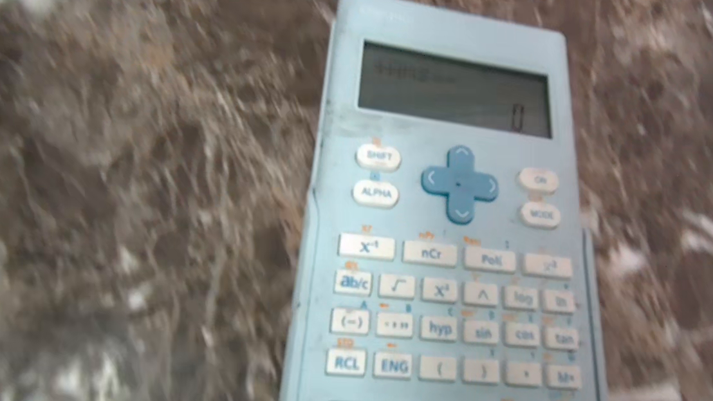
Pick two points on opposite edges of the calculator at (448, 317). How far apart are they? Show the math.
Physical span ≈ 7.5 cm
Edges: (294, 297), (600, 337)
Apparent span = √((600 - 294)² + (337 - 297)²) = 309 px
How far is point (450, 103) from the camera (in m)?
0.124
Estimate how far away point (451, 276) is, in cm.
10.5
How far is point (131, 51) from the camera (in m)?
0.131
